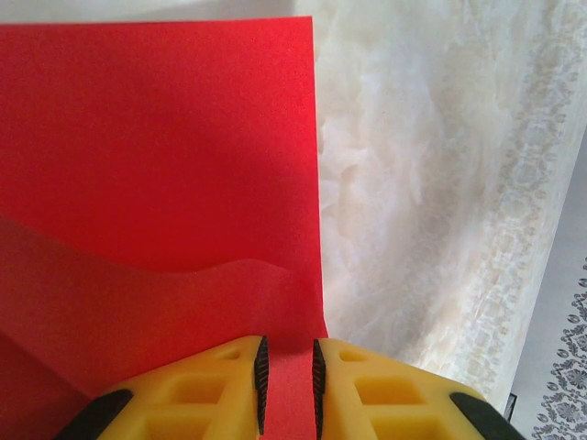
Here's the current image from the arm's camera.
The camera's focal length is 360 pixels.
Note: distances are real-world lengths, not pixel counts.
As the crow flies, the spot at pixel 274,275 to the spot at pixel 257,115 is 38 mm.
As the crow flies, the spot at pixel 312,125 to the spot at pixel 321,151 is 12 mm.
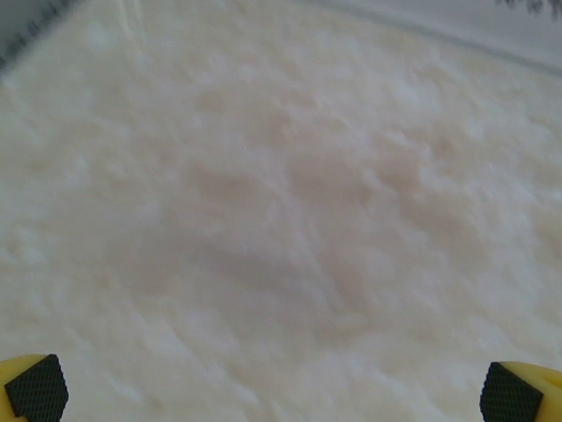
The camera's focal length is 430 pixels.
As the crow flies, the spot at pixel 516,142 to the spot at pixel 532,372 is 372 mm.
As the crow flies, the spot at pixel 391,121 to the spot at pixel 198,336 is 255 mm.
